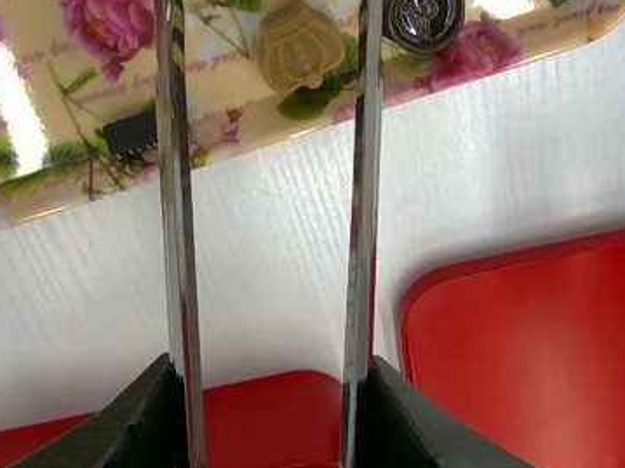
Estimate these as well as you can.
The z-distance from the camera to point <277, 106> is 222mm.
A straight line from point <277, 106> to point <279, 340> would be 95mm long.
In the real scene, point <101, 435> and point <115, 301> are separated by 165mm, point to point.
